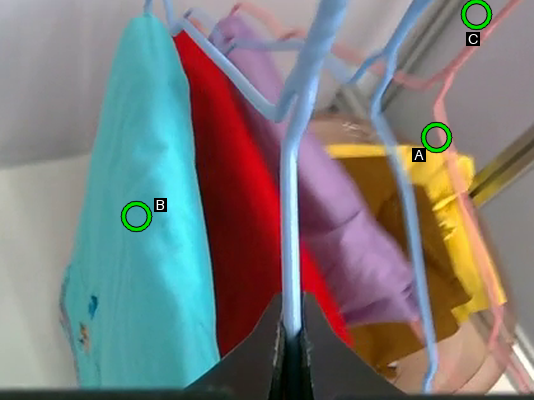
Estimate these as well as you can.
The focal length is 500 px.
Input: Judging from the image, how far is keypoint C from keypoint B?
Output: 689 mm
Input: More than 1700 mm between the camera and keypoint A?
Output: No
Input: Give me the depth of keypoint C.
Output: 772 mm
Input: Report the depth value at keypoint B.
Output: 296 mm
